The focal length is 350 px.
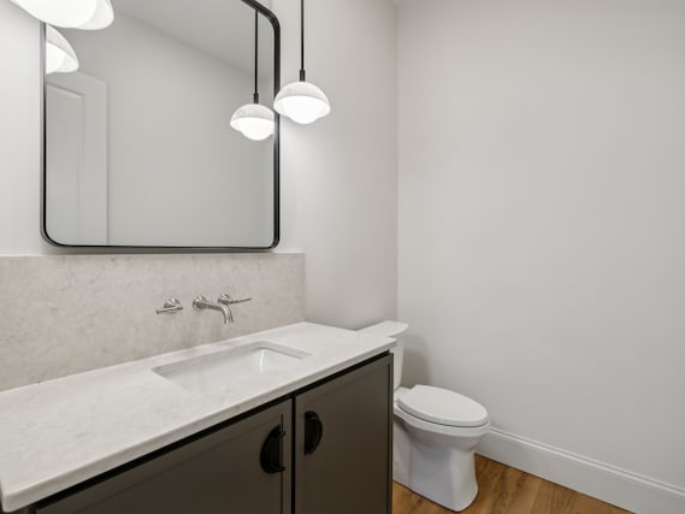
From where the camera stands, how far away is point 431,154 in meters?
2.18

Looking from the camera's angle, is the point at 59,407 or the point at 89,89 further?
the point at 89,89

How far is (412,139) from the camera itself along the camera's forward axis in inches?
89.3

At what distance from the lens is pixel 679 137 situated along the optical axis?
1.43m

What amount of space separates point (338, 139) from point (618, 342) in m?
1.70

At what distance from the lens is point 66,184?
3.25 feet

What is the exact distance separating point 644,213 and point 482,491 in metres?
1.52

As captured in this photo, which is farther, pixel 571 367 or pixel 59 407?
pixel 571 367

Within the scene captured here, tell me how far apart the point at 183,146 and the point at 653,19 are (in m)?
2.06

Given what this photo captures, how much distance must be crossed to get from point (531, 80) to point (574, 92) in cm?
23

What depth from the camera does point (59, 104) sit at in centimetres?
97

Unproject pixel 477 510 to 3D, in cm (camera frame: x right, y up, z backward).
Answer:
(62, -116, -157)

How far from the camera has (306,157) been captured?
1.69 metres

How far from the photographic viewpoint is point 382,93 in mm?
2189

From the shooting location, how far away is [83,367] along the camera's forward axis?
3.23 feet

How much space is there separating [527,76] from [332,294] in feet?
5.10

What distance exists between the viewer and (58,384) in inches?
35.7

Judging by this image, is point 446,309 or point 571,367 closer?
point 571,367

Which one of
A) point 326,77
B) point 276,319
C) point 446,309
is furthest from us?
point 446,309

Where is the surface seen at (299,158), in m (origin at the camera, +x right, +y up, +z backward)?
(-0.20, 0.47, -1.66)

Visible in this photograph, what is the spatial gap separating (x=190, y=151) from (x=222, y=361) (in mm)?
750

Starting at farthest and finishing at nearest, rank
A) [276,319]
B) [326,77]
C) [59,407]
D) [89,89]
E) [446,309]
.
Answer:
1. [446,309]
2. [326,77]
3. [276,319]
4. [89,89]
5. [59,407]

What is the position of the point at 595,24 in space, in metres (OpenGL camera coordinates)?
(1.21, 1.11, -1.62)
